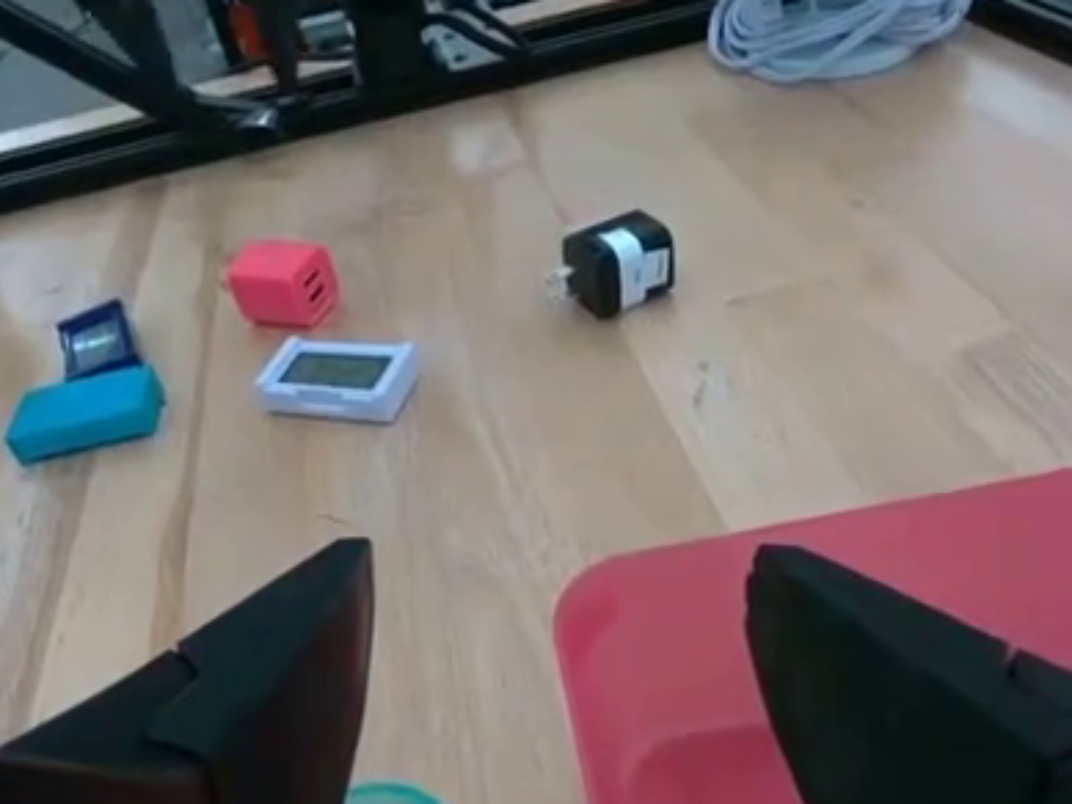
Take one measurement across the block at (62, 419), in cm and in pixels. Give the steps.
True size: about 6.7 cm
Endpoints: (7, 432), (160, 396)
Apparent size = sqrt((160 - 7)^2 + (432 - 396)^2) = 157 px
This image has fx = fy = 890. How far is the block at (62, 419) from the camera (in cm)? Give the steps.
Depth = focal length * true size / apparent size = 890 * 6.7 / 157 = 38.0 cm
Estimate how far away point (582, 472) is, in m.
0.323
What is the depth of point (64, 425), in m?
0.381
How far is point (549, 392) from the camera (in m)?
0.361
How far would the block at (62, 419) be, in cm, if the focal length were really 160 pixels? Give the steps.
Depth = focal length * true size / apparent size = 160 * 6.7 / 157 = 6.8 cm
